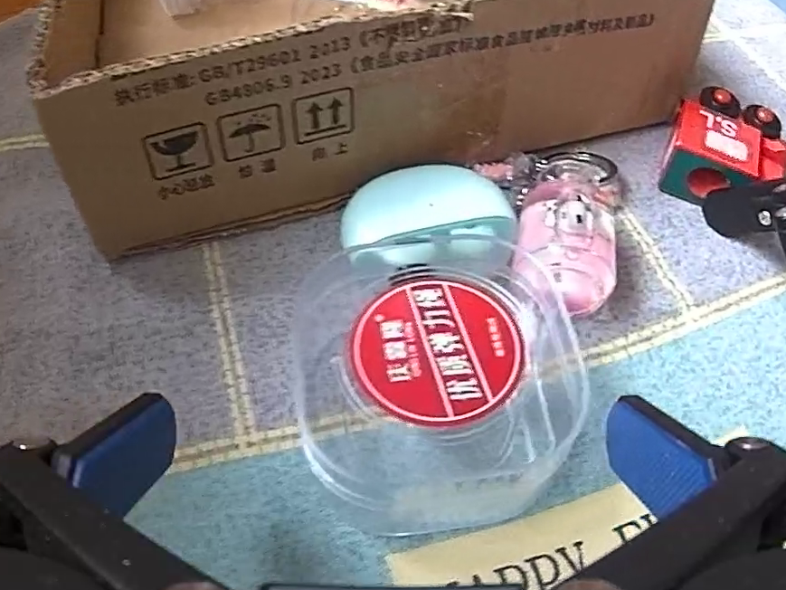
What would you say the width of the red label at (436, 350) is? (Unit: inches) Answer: 1.7 in
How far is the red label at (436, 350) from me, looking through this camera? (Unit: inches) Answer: 6.6 in
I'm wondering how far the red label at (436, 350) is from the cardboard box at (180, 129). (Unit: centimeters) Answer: 10.3 cm
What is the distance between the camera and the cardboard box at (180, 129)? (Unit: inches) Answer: 7.9 in
